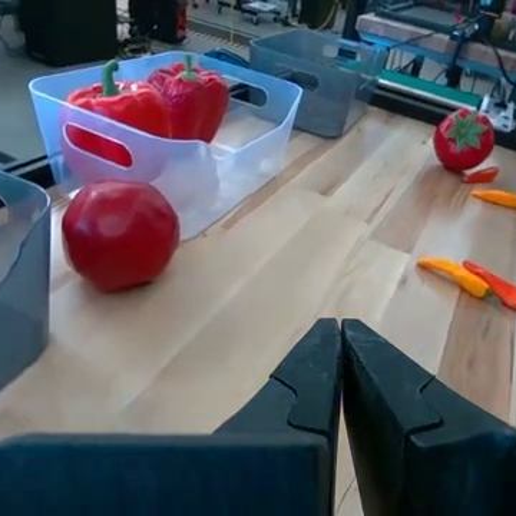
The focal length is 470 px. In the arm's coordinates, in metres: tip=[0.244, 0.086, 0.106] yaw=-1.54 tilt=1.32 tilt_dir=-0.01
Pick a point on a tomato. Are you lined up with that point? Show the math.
Tomato: at (121, 224)
Where the gripper would land if lowered vertically: below the picture
Gap right in the picture ≈ -0.100 m
Gap up in the picture ≈ 0.140 m
Picture right, in the arm's axes = (cos(yaw), sin(yaw)) = (cos(-1.54), sin(-1.54)) = (0.031, -1.000)
Picture up, in the arm's axes = (-sin(yaw), cos(yaw)) = (1.000, 0.031)
Move = gap right * picture right + gap up * picture up = -0.100 * (0.031, -1.000) + 0.140 * (1.000, 0.031) = (0.137, 0.104) m
New position = tip + move = (0.244, 0.086) + (0.137, 0.104) = (0.381, 0.190) m
Length of the move = sqrt(0.137^2 + 0.104^2) = 0.172 m
Lined up (within 0.02 m)? 0.172 >= 0.02, so no
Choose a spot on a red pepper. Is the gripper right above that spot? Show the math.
Red pepper: at (191, 86)
Where the gripper would land if lowered vertically: below the picture
Gap right in the picture ≈ -0.100 m
Gap up in the picture ≈ 0.327 m
Picture right, in the arm's axes = (cos(yaw), sin(yaw)) = (cos(-1.54), sin(-1.54)) = (0.031, -1.000)
Picture up, in the arm's axes = (-sin(yaw), cos(yaw)) = (1.000, 0.031)
Move = gap right * picture right + gap up * picture up = -0.100 * (0.031, -1.000) + 0.327 * (1.000, 0.031) = (0.324, 0.110) m
New position = tip + move = (0.244, 0.086) + (0.324, 0.110) = (0.568, 0.196) m
Length of the move = sqrt(0.324^2 + 0.110^2) = 0.342 m
Lined up (within 0.02 m)? 0.342 >= 0.02, so no
